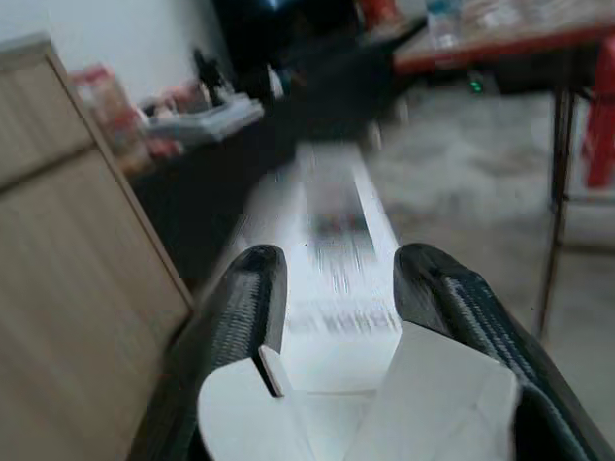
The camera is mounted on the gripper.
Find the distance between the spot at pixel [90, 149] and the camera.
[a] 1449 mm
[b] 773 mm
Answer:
b
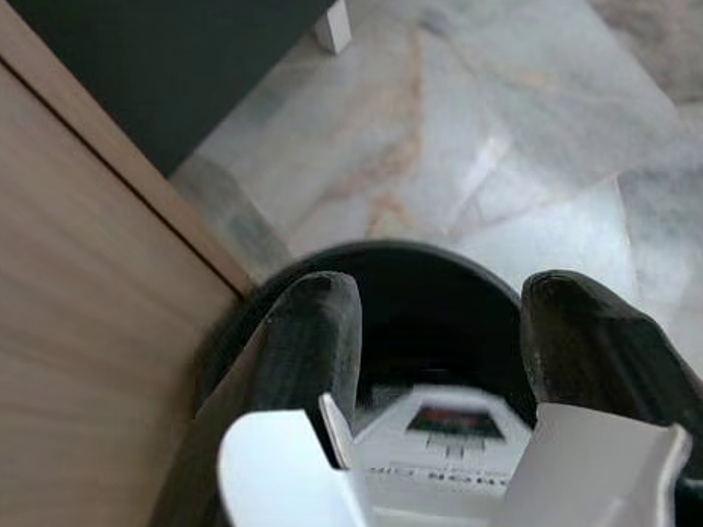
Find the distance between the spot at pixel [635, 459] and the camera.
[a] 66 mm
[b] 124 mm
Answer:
a
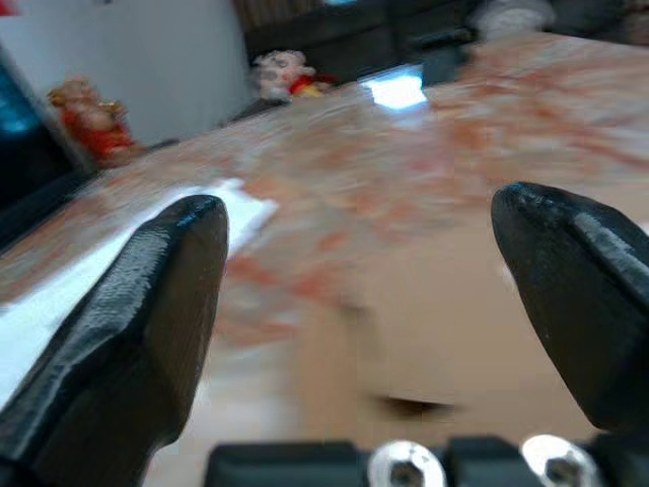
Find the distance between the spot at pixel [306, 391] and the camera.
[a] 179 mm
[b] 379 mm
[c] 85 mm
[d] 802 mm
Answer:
a
